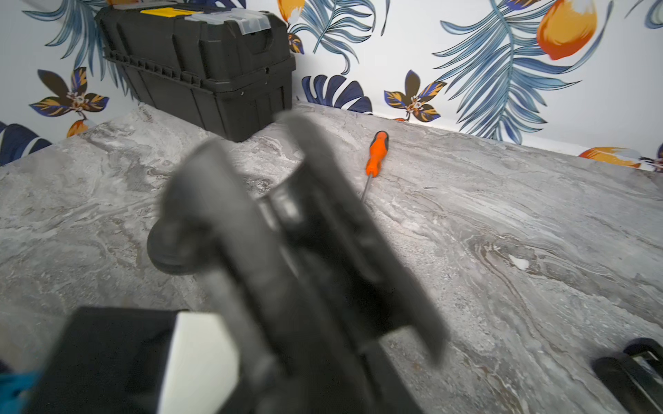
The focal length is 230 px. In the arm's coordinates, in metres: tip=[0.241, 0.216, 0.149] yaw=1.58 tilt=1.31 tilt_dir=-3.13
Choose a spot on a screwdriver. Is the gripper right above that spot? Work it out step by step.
Screwdriver: at (378, 150)
Going straight down, the gripper lands at: (320, 409)
Error right in the image: about 0.099 m
Error up in the image: about 0.334 m
Image right, in the arm's axes = (cos(yaw), sin(yaw)) = (cos(1.58), sin(1.58)) = (-0.009, 1.000)
Image up, in the arm's axes = (-sin(yaw), cos(yaw)) = (-1.000, -0.009)
Move = error right * image right + error up * image up = 0.099 * (-0.009, 1.000) + 0.334 * (-1.000, -0.009) = (-0.335, 0.096) m
Goal = tip + move = (0.241, 0.216) + (-0.335, 0.096) = (-0.094, 0.312) m
Distance to move = sqrt((-0.335)^2 + 0.096^2) = 0.348 m
Lined up (within 0.02 m)? 0.348 >= 0.02, so no
